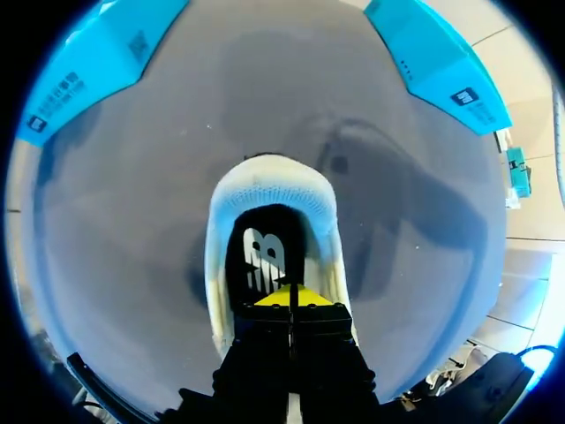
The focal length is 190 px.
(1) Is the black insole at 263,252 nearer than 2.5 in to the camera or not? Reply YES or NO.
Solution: NO
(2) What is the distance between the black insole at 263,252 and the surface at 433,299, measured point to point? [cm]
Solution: Estimated: 30.4 cm.
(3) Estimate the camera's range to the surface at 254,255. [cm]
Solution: It's 11.3 cm away.
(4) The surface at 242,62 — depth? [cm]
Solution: Around 15.9 cm.
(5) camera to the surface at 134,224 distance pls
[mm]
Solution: 137 mm.
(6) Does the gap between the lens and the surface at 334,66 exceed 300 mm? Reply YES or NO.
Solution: NO
